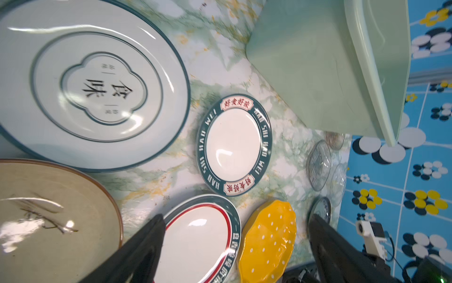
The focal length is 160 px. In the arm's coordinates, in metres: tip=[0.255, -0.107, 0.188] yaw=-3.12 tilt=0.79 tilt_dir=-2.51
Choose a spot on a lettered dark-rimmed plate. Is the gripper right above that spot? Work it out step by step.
Lettered dark-rimmed plate: pixel (234, 133)
Going straight down, the gripper lands at: (156, 165)
Offset right in the picture ≈ 0.145 m
Offset up in the picture ≈ 0.039 m
Picture right, in the arm's axes = (cos(yaw), sin(yaw)) = (cos(-3.12), sin(-3.12)) = (-1.000, -0.022)
Picture up, in the arm's axes = (-sin(yaw), cos(yaw)) = (0.022, -1.000)
Move = offset right × picture right + offset up × picture up = 0.145 × (-1.000, -0.022) + 0.039 × (0.022, -1.000) = (-0.144, -0.042) m
Target = tip + move = (0.255, -0.107) + (-0.144, -0.042) = (0.111, -0.149) m
Length of the move = √((-0.144)² + (-0.042)²) = 0.150 m
Lined up (within 0.02 m)? 0.150 ≥ 0.02, so no
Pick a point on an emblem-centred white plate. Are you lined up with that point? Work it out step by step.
Emblem-centred white plate: pixel (94, 106)
Going straight down, the gripper lands at: (156, 165)
Offset right in the picture ≈ -0.065 m
Offset up in the picture ≈ 0.074 m
Picture right, in the arm's axes = (cos(yaw), sin(yaw)) = (cos(-3.12), sin(-3.12)) = (-1.000, -0.022)
Picture up, in the arm's axes = (-sin(yaw), cos(yaw)) = (0.022, -1.000)
Move = offset right × picture right + offset up × picture up = -0.065 × (-1.000, -0.022) + 0.074 × (0.022, -1.000) = (0.067, -0.073) m
Target = tip + move = (0.255, -0.107) + (0.067, -0.073) = (0.322, -0.180) m
Length of the move = √(0.067² + (-0.073)²) = 0.099 m
Lined up (within 0.02 m)? 0.099 ≥ 0.02, so no
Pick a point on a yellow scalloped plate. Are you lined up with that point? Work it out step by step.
Yellow scalloped plate: pixel (266, 250)
Going straight down, the gripper lands at: (156, 165)
Offset right in the picture ≈ 0.237 m
Offset up in the picture ≈ -0.231 m
Picture right, in the arm's axes = (cos(yaw), sin(yaw)) = (cos(-3.12), sin(-3.12)) = (-1.000, -0.022)
Picture up, in the arm's axes = (-sin(yaw), cos(yaw)) = (0.022, -1.000)
Move = offset right × picture right + offset up × picture up = 0.237 × (-1.000, -0.022) + (-0.231) × (0.022, -1.000) = (-0.242, 0.226) m
Target = tip + move = (0.255, -0.107) + (-0.242, 0.226) = (0.013, 0.119) m
Length of the move = √((-0.242)² + 0.226²) = 0.331 m
Lined up (within 0.02 m)? 0.331 ≥ 0.02, so no
